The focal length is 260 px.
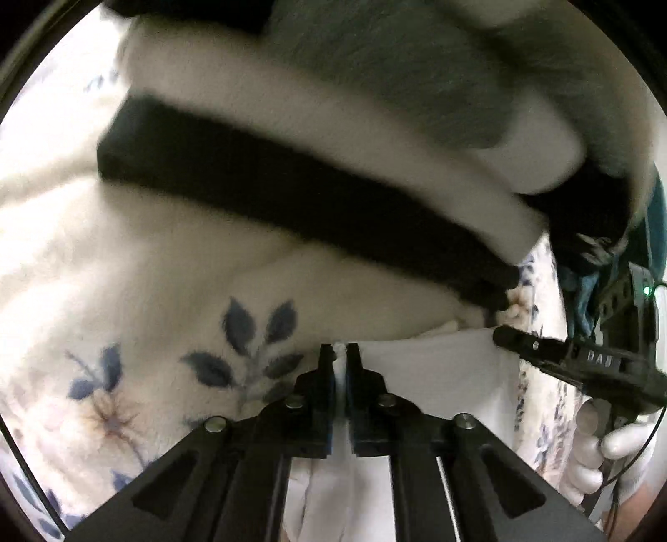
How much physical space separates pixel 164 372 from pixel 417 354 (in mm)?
141

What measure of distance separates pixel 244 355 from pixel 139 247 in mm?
72

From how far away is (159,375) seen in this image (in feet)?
0.288

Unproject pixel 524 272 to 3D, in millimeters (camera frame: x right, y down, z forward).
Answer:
(228, -12, 245)

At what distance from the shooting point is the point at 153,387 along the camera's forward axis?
0.279 ft

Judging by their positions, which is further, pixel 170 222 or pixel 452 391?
pixel 452 391

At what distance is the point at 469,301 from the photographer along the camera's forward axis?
0.589ft

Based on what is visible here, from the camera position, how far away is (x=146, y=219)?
0.312 feet

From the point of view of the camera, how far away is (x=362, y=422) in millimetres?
75

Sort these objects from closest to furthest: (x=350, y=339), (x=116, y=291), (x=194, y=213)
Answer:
(x=116, y=291) < (x=194, y=213) < (x=350, y=339)

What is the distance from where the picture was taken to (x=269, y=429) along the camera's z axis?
66 millimetres

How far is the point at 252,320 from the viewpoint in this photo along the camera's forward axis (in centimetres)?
11.2

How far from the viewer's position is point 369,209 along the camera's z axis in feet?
0.381

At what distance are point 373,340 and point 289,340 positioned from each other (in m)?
0.048

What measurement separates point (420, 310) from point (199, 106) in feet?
0.527

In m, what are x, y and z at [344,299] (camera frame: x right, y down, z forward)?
(0.005, 0.009, 0.133)
